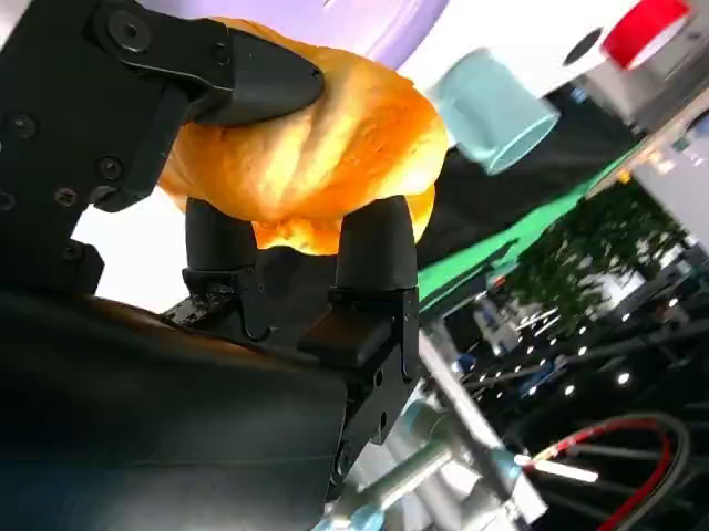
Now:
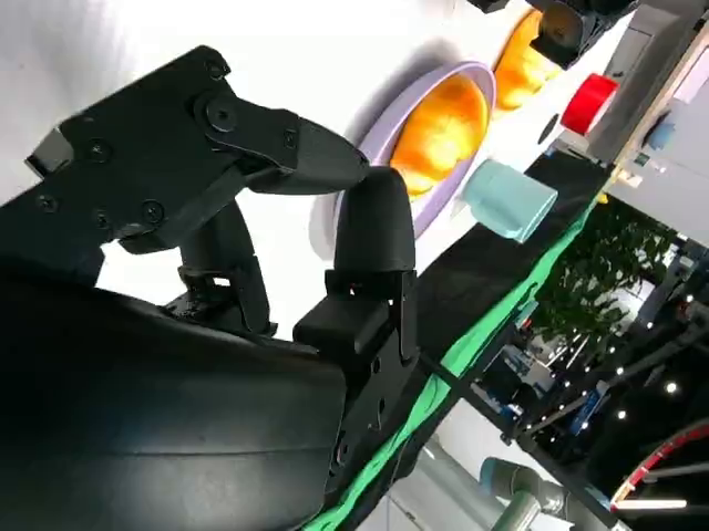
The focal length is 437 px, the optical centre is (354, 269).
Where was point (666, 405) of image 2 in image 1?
[611, 391]
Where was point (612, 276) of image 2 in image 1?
[606, 260]
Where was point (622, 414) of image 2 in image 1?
[569, 389]
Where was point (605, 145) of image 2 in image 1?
[650, 114]
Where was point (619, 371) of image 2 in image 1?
[581, 351]
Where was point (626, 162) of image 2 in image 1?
[664, 142]
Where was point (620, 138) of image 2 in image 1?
[670, 110]
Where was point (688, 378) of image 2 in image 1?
[642, 375]
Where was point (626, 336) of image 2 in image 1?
[599, 321]
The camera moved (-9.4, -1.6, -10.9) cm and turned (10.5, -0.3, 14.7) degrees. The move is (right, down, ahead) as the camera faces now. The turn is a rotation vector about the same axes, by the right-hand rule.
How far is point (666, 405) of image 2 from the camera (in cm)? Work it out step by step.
Match in image 1: (611, 391)
Lens distortion: small
Without the rotation = (611, 391) rotated by (-10.5, 0.3, -14.7) degrees = (663, 406)
Shift in x = 663 - 666 = -3 px, too small to triangulate
Estimated depth ≈ 438.3 cm
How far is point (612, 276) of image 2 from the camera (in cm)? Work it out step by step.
Match in image 1: (606, 260)
Lens distortion: small
Without the rotation = (606, 260) rotated by (-10.5, 0.3, -14.7) degrees = (609, 275)
Shift in x = 609 - 612 = -3 px, too small to triangulate
Estimated depth ≈ 417.8 cm
